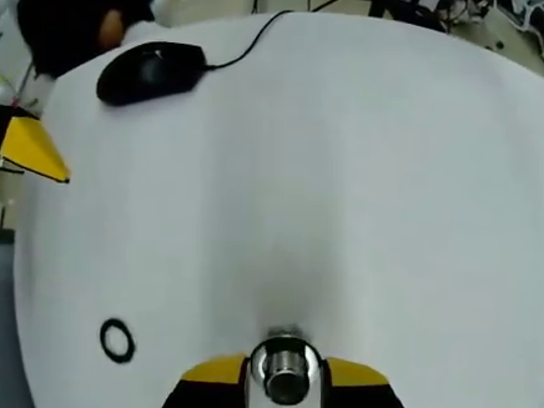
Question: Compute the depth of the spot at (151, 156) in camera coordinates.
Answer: 19.3 centimeters

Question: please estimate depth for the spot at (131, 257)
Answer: 17.1 centimeters

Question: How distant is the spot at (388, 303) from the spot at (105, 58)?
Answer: 38.5 centimeters

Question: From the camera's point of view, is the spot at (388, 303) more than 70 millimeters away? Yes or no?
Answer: Yes

